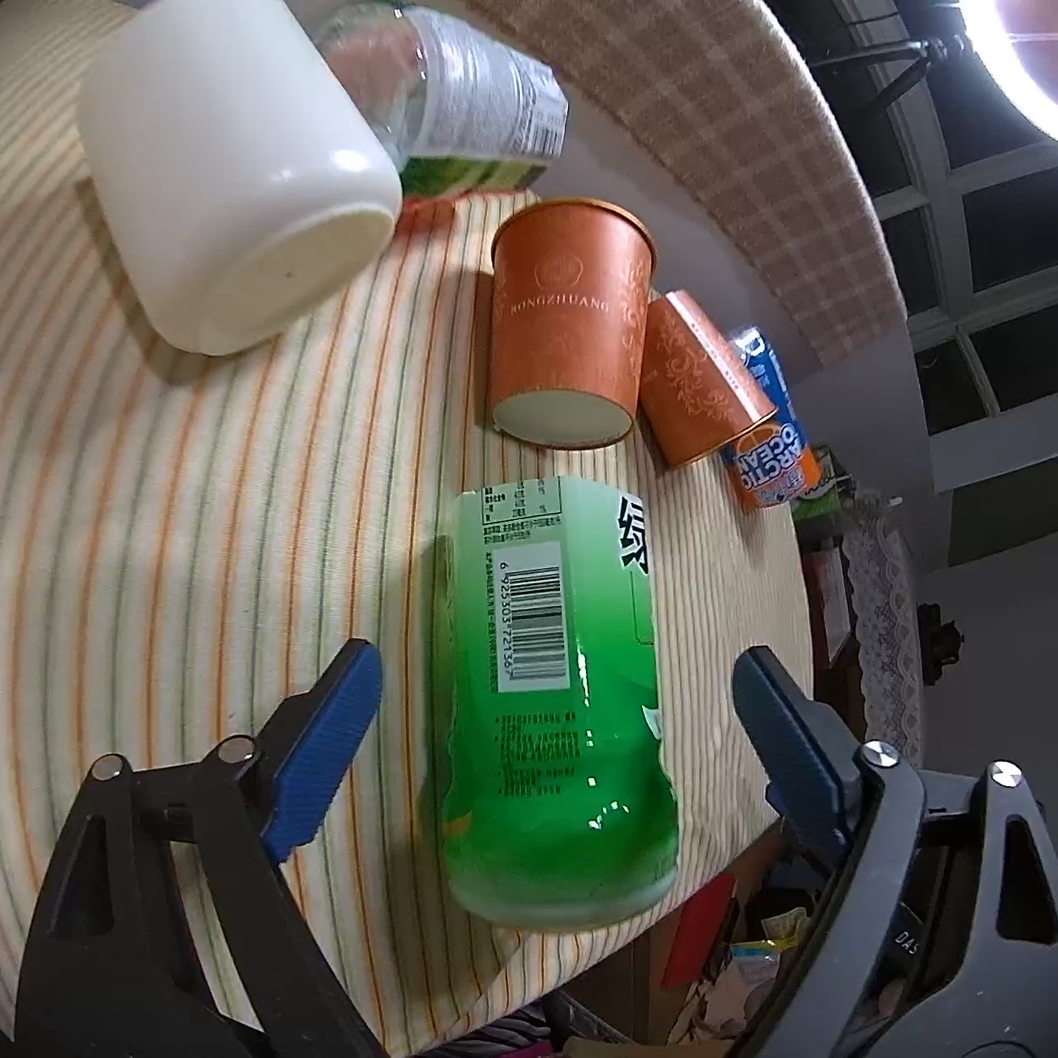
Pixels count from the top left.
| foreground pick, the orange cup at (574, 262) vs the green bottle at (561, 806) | green bottle |
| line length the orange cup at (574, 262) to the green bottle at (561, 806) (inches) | 6.5 |
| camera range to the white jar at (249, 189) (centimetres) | 6.5 |
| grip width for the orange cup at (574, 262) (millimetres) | 55 |
